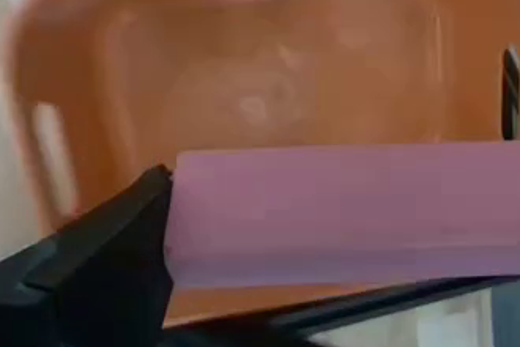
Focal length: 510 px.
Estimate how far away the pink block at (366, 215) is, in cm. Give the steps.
Actual size ≈ 2.7 cm
Endpoints: (364, 146), (368, 285)
Size in the image = √((368 - 364)² + (285 - 146)²) = 139 px
Distance = focal length × actual size / size in the image = 510 × 2.7 / 139 = 9.9 cm
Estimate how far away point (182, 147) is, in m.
0.27
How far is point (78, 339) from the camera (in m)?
0.06
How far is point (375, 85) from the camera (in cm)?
27.8
